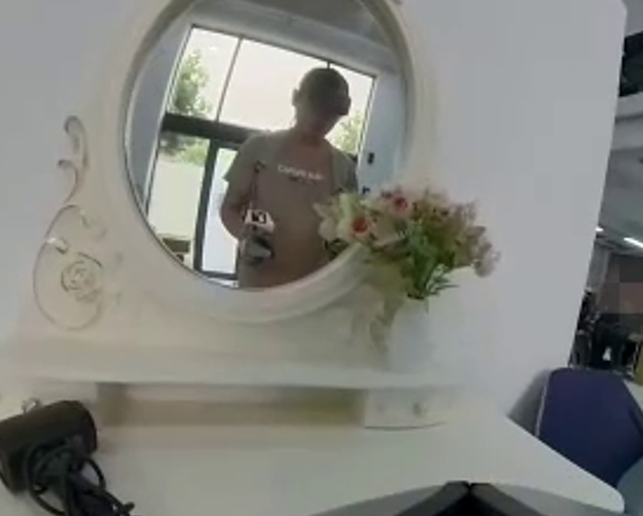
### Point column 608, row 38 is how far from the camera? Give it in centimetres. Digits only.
75.7

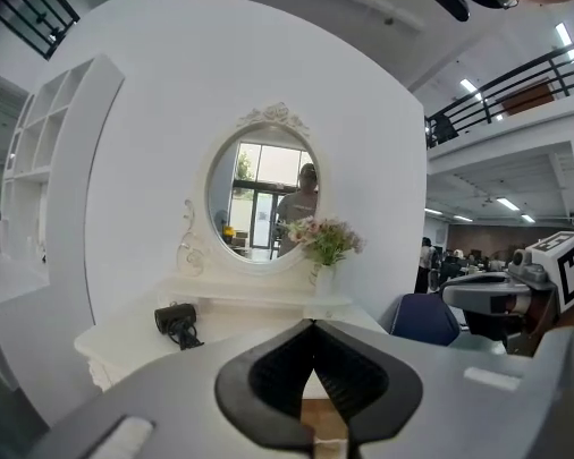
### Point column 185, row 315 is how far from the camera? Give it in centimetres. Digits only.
44.6

